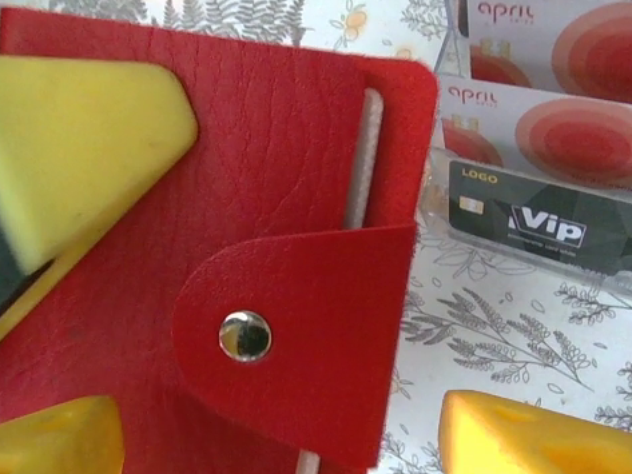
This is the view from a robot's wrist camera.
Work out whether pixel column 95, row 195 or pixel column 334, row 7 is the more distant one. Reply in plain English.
My answer is pixel column 334, row 7.

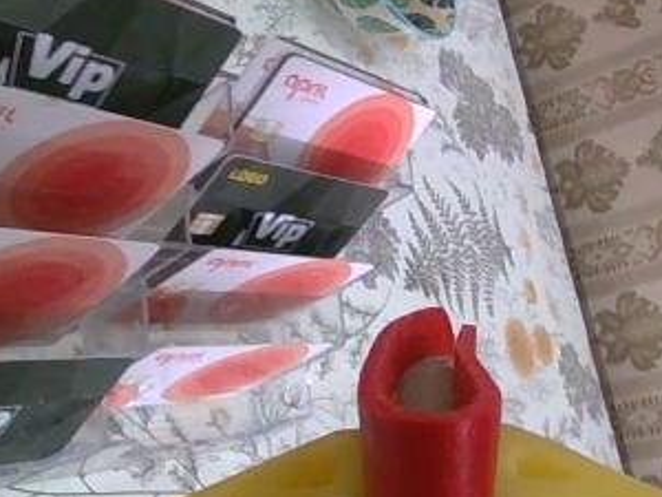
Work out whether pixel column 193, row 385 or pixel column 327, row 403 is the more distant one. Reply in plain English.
My answer is pixel column 327, row 403.

